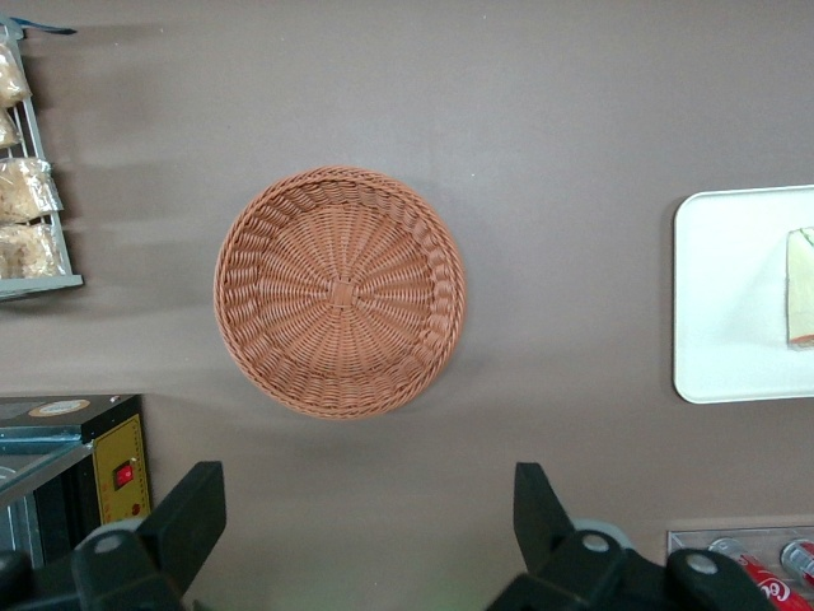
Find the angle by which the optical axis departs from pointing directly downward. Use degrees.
7
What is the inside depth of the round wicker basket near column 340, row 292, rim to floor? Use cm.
4.4
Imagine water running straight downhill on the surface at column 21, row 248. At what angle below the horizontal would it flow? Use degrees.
10
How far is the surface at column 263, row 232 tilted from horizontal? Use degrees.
51
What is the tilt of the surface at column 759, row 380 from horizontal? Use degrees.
1
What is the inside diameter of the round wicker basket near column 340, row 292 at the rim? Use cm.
27.6
